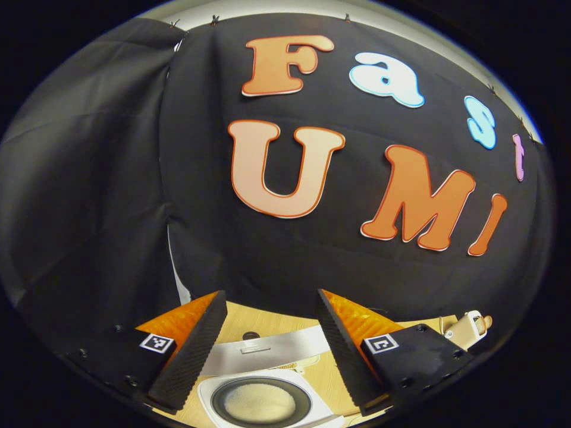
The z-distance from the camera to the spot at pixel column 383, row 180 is 461mm.
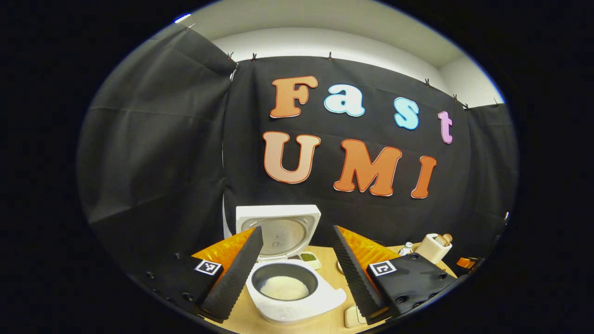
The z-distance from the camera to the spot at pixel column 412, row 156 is 698mm.
